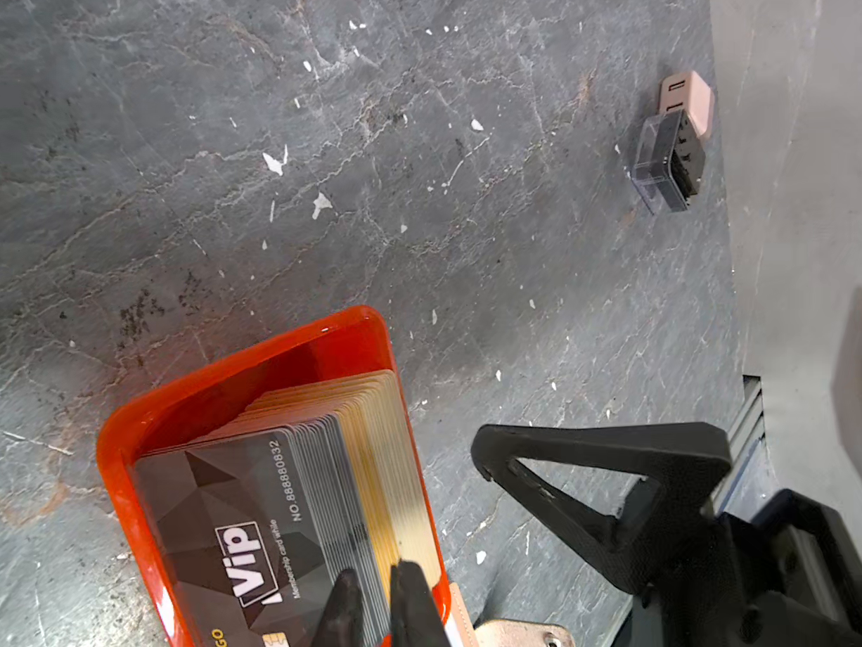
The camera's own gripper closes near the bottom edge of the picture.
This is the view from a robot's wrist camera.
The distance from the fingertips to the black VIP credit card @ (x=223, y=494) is 3.0 inches.
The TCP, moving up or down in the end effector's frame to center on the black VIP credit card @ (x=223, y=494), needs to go 1.0 inches down.
